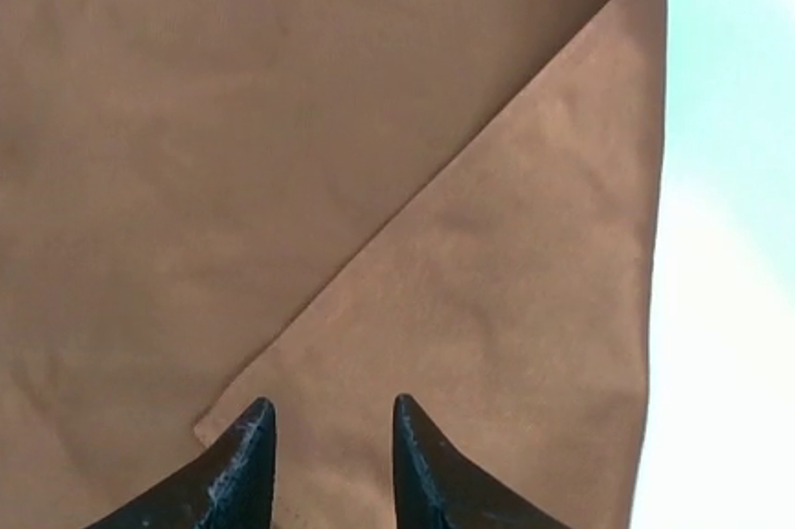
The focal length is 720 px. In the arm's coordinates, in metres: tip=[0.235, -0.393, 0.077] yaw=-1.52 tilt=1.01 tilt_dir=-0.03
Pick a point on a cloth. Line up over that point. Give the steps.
Cloth: at (114, 158)
Where the gripper would land: (301, 410)
Error right in the picture ≈ -0.056 m
Error up in the picture ≈ 0.075 m
Picture right, in the arm's axes = (cos(yaw), sin(yaw)) = (cos(-1.52), sin(-1.52)) = (0.051, -0.999)
Picture up, in the arm's axes = (-sin(yaw), cos(yaw)) = (0.999, 0.051)
Move = error right × picture right + error up × picture up = -0.056 × (0.051, -0.999) + 0.075 × (0.999, 0.051) = (0.072, 0.060) m
Target = tip + move = (0.235, -0.393) + (0.072, 0.060) = (0.307, -0.333) m
Distance to move = √(0.072² + 0.060²) = 0.094 m
Lined up already (within 0.02 m)? 0.094 ≥ 0.02, so no
